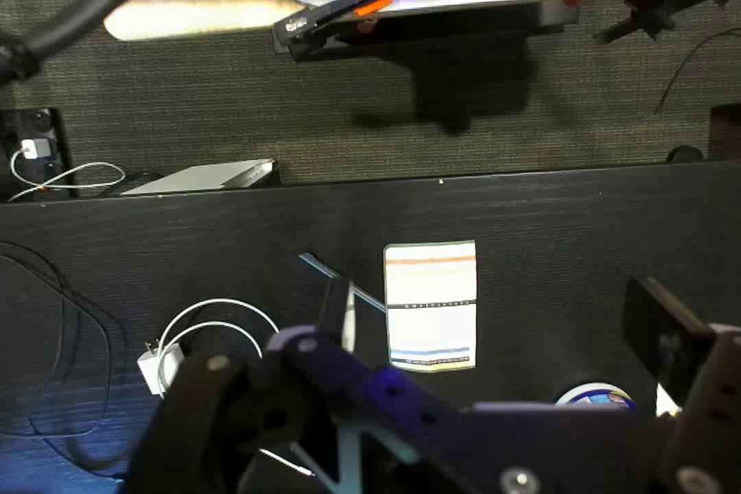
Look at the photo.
Quick check: width of the striped white card? (Unit: cm) Return JSON.
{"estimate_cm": 10.3}
Looking at this picture, how long is the striped white card? (Unit: cm) Return JSON.
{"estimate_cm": 15.5}
